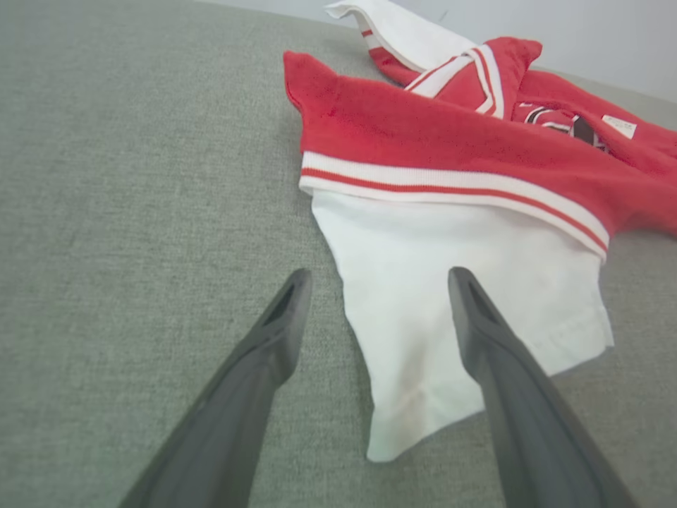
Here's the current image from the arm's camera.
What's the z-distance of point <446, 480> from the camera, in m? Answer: 0.112m
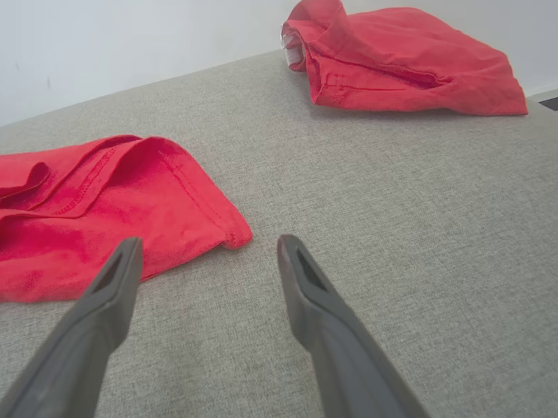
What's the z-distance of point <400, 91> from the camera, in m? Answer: 0.264m
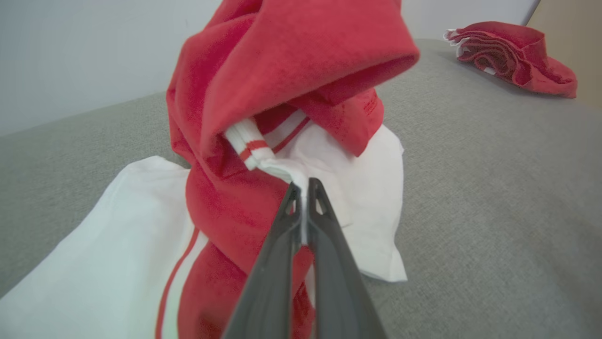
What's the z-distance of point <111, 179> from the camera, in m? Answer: 0.158m
